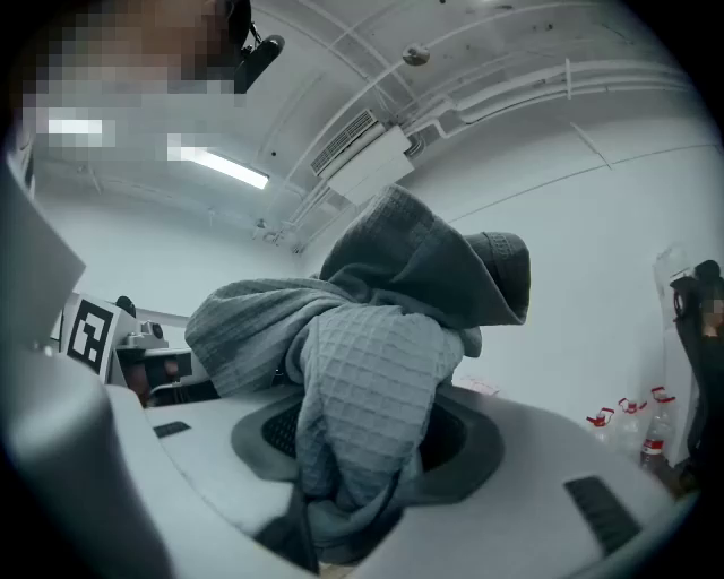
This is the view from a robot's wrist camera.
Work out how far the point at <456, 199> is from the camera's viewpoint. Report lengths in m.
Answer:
1.44 m
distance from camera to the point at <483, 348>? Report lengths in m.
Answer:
1.08 m
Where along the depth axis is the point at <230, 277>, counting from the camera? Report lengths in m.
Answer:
2.42 m
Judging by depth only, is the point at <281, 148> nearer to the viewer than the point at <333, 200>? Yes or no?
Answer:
yes
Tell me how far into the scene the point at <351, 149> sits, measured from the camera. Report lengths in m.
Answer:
1.47 m
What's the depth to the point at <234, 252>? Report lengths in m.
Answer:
2.54 m
